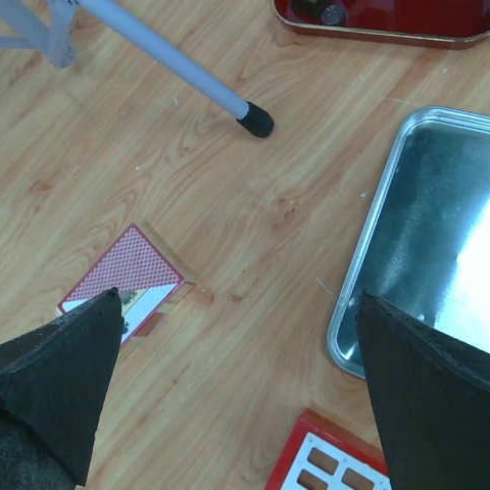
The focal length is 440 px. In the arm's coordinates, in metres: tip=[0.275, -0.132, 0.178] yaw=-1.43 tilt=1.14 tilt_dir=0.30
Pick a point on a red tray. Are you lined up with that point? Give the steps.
Red tray: pixel (449, 25)
Where the gripper would land if it went straight down: (317, 326)
Gap right in the picture: about 0.100 m
Gap up in the picture: about 0.207 m
Picture right, in the arm's axes = (cos(yaw), sin(yaw)) = (cos(-1.43), sin(-1.43)) = (0.140, -0.990)
Picture up, in the arm's axes = (-sin(yaw), cos(yaw)) = (0.990, 0.140)
Move = gap right * picture right + gap up * picture up = 0.100 * (0.140, -0.990) + 0.207 * (0.990, 0.140) = (0.219, -0.070) m
Target = tip + move = (0.275, -0.132) + (0.219, -0.070) = (0.494, -0.202) m
Length of the move = sqrt(0.219^2 + (-0.070)^2) = 0.230 m
Lined up (within 0.02 m)? 0.230 >= 0.02, so no
